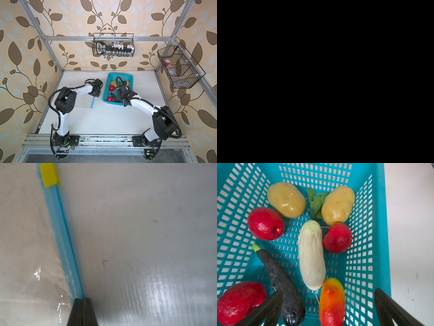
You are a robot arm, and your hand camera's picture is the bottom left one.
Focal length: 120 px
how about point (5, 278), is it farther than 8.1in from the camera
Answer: No.
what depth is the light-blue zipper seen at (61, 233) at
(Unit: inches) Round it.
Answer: 3
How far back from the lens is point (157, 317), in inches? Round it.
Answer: 4
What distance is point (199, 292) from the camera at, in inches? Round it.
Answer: 4
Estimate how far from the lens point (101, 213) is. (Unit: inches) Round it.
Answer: 3
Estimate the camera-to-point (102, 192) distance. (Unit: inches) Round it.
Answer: 3
